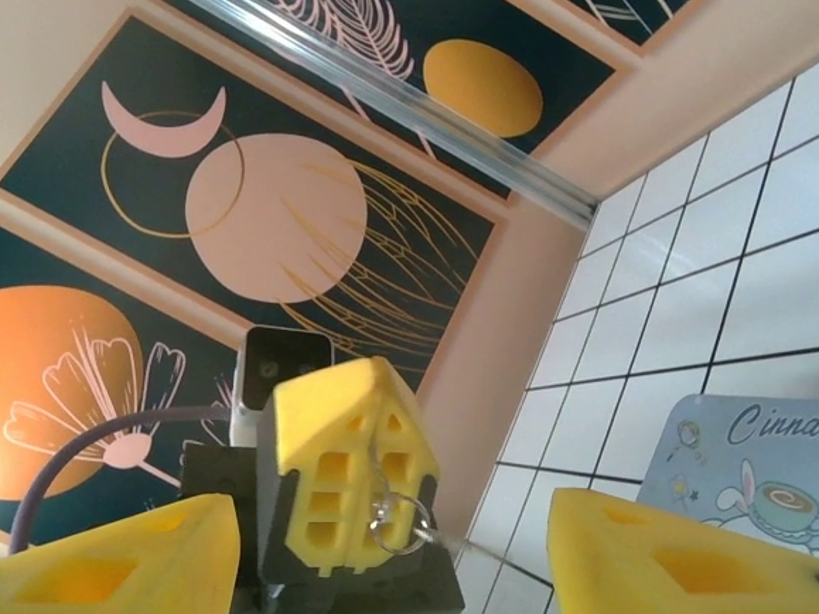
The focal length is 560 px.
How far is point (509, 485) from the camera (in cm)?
63.0
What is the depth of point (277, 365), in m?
0.252
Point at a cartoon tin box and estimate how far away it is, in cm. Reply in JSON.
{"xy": [740, 464], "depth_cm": 26.4}
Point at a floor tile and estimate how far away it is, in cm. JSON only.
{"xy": [652, 394], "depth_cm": 47.6}
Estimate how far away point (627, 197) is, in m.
0.720
